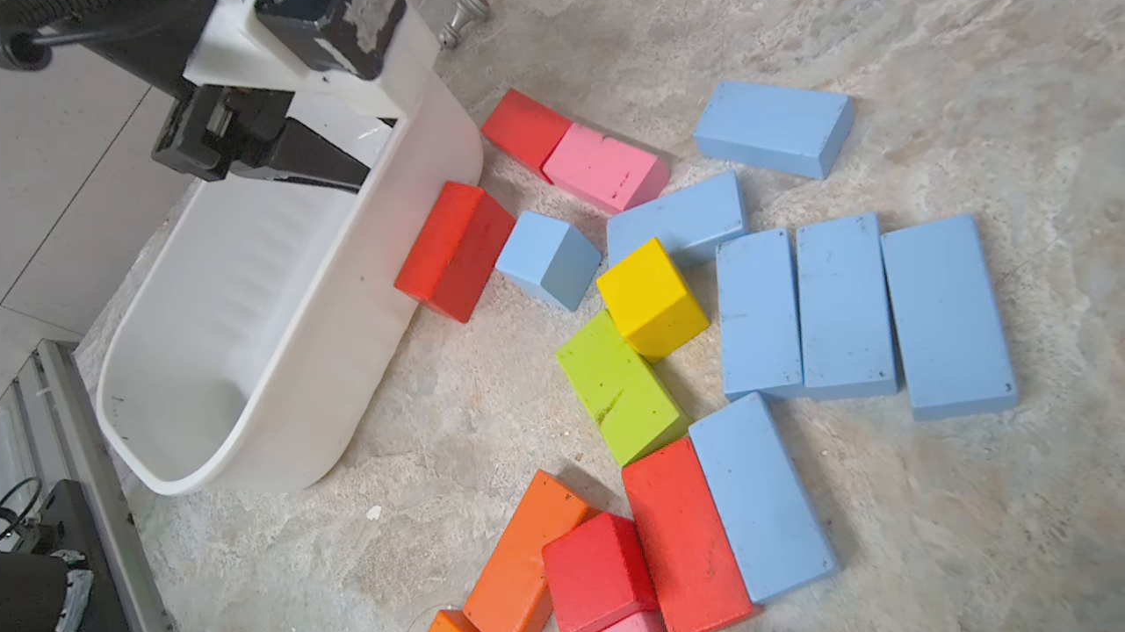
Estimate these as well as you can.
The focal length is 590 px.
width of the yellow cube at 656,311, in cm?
Just about 3.1cm.
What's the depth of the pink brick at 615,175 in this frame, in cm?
It's 28.1cm away.
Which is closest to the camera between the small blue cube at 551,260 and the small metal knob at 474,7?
Looks like the small blue cube.
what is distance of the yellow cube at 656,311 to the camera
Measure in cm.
The depth is 22.7cm.
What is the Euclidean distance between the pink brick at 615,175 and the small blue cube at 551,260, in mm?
They're about 53mm apart.
